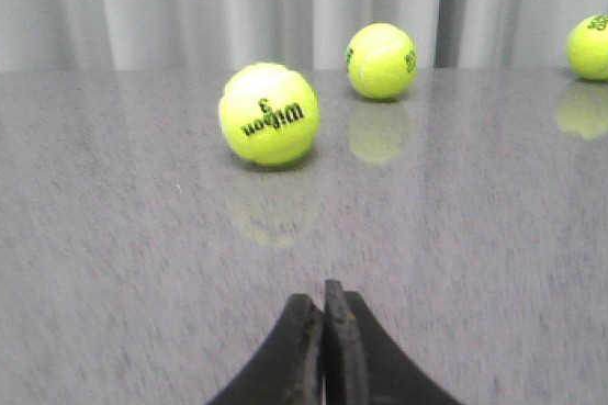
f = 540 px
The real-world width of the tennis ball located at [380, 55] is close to 6.5 cm.
